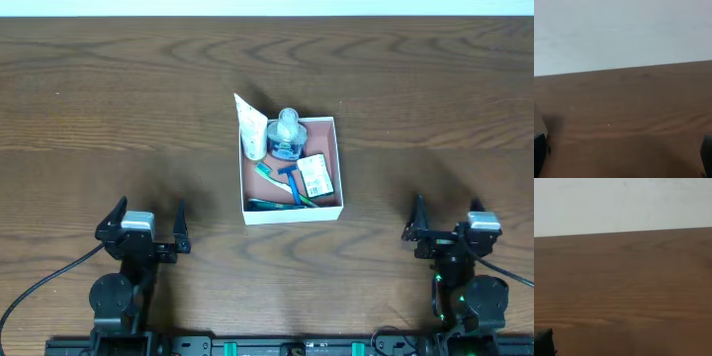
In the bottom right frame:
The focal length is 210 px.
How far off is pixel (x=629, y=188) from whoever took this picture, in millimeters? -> 546mm
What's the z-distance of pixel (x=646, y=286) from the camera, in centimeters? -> 39.3cm
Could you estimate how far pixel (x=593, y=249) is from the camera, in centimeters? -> 54.4cm
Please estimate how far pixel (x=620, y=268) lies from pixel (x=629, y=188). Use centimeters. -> 22.8cm
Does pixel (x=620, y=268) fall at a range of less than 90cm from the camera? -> yes
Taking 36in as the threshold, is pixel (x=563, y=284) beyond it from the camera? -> no
